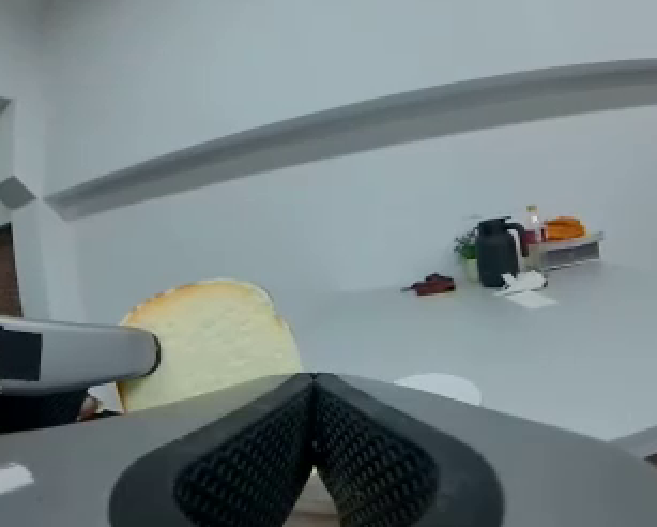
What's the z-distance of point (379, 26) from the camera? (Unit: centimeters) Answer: 100.4
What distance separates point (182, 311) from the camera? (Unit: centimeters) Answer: 18.8
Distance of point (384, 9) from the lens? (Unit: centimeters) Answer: 98.9
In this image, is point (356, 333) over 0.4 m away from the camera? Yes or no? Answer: yes
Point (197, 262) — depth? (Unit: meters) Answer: 1.421
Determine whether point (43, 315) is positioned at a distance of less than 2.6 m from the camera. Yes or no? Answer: yes
